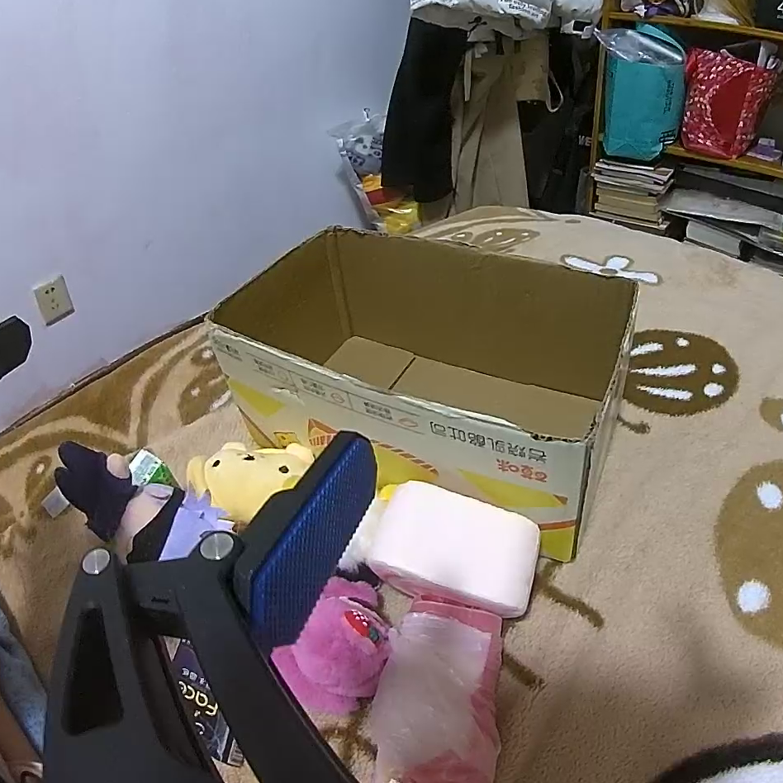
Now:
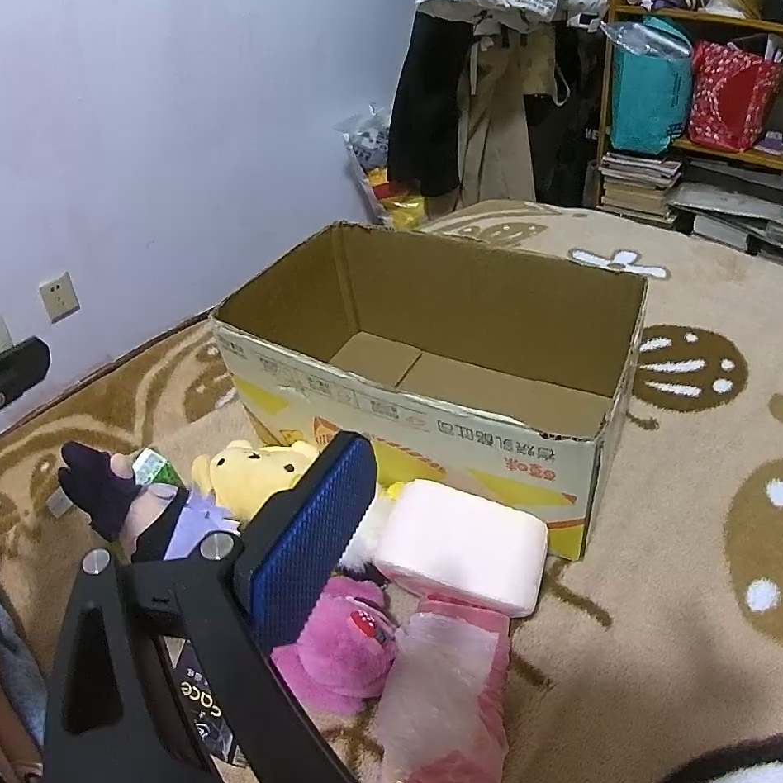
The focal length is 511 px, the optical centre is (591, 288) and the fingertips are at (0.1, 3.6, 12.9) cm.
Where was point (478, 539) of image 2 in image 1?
[470, 539]
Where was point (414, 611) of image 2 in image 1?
[407, 611]
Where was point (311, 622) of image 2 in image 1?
[309, 622]
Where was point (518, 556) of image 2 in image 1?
[510, 556]
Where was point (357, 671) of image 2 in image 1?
[350, 670]
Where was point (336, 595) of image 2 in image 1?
[330, 595]
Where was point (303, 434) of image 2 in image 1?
[297, 435]
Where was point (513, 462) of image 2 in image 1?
[505, 464]
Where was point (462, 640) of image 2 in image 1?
[456, 640]
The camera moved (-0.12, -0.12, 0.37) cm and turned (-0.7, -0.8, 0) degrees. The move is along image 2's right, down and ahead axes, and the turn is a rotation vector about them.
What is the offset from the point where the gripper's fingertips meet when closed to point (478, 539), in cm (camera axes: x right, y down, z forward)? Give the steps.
In image 1: (470, 539)
Lens distortion: too large to triangulate
Depth ≈ 21.6 cm
Right of the camera ≈ -5.4 cm
Down from the camera ≈ 11.8 cm
Offset = (right, down, depth) - fingertips = (-5.4, 11.8, 21.6) - (0.1, 3.6, 12.9) = (-5.5, 8.2, 8.7) cm
Is that point where the fingertips would close? no
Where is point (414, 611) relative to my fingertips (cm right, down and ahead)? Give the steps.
In image 1: (407, 611)
Lens distortion: too large to triangulate
Depth ≈ 20.0 cm
Right of the camera ≈ -8.6 cm
Down from the camera ≈ 15.6 cm
Offset = (right, down, depth) - fingertips = (-8.6, 15.6, 20.0) - (0.1, 3.6, 12.9) = (-8.7, 12.0, 7.1) cm
Is that point where the fingertips would close? no
